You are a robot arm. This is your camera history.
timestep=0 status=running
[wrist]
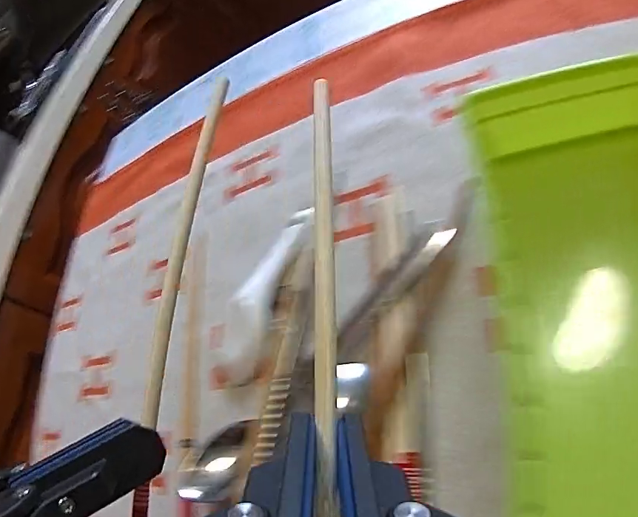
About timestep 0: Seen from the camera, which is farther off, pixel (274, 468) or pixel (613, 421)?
pixel (613, 421)

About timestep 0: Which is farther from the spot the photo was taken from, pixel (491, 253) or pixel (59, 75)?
pixel (59, 75)

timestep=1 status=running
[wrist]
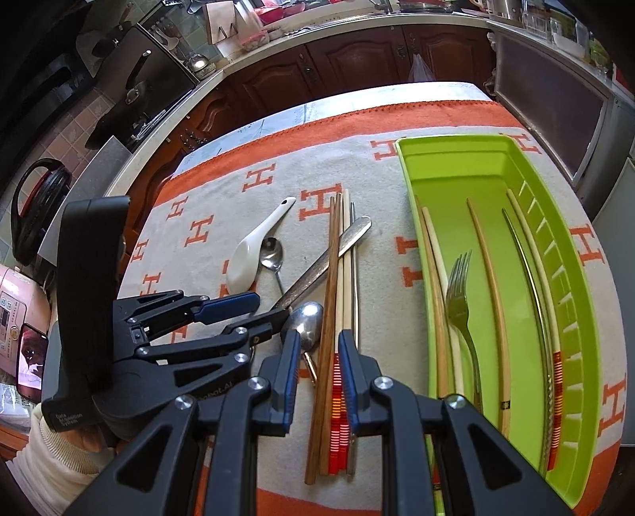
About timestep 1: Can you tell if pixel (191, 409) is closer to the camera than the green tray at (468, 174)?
yes

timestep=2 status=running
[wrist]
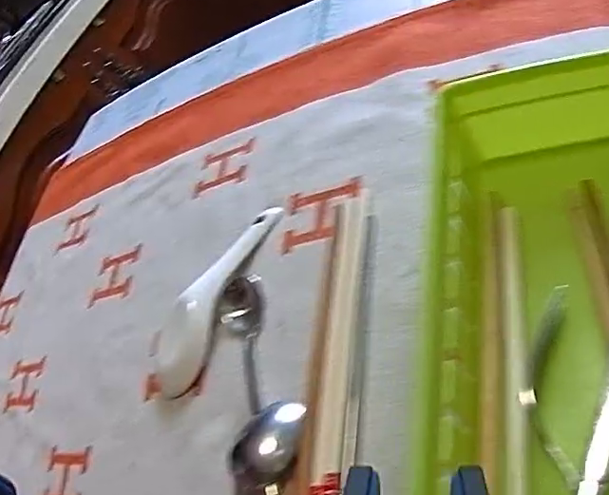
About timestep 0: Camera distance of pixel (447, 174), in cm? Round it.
25

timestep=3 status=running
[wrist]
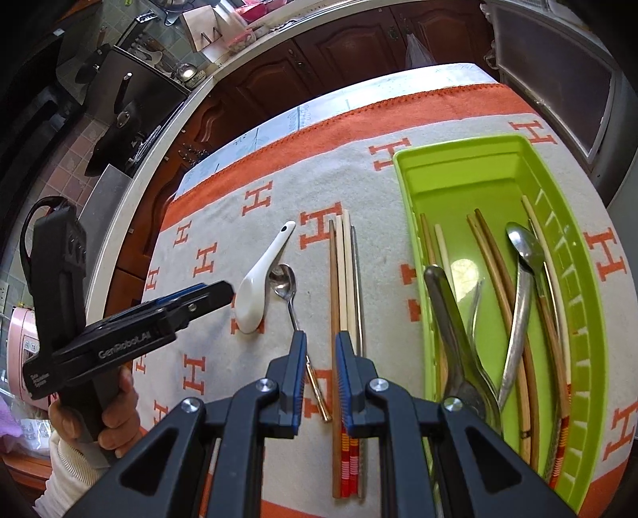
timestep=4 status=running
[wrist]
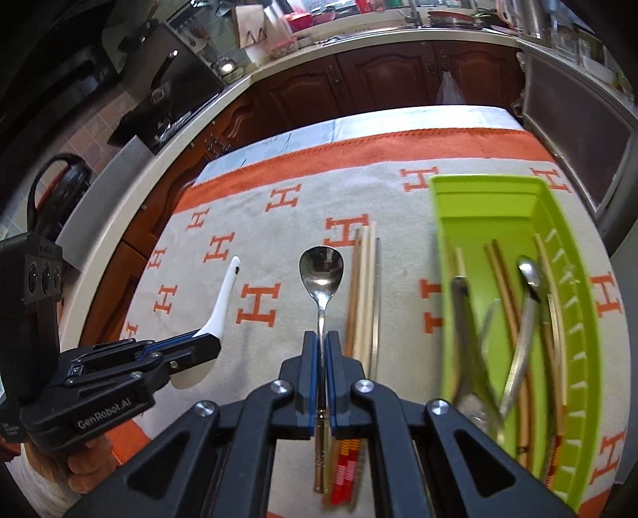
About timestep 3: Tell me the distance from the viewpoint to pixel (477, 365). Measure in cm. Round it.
12

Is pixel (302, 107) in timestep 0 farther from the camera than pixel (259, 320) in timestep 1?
yes

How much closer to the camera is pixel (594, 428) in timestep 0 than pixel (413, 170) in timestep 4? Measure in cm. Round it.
10

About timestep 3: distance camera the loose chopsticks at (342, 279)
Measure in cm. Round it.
20

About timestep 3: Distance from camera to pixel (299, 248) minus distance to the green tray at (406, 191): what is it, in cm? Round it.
8

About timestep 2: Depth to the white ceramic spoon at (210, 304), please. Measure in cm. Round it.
31

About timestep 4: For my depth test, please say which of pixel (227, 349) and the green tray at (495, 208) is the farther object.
pixel (227, 349)

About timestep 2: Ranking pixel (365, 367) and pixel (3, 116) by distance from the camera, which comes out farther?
pixel (3, 116)

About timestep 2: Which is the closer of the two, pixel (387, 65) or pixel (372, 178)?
pixel (372, 178)

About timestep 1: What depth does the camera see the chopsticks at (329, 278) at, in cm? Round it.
19

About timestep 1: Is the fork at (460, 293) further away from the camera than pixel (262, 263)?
no

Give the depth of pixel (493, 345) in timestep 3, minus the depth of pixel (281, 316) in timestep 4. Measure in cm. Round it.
-9

